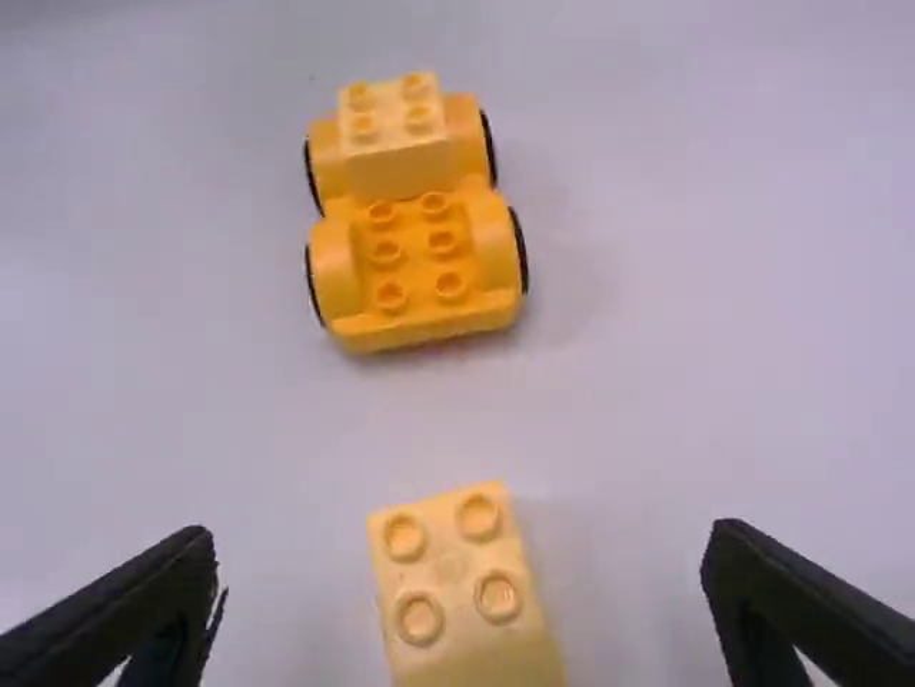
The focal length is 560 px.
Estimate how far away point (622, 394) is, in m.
0.15
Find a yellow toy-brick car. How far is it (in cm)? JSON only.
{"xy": [415, 251], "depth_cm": 16.2}
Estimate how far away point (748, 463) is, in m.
0.14
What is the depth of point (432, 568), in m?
0.11
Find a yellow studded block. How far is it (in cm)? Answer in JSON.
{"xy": [462, 614], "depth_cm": 10.8}
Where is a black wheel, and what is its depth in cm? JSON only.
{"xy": [519, 235], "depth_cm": 16.3}
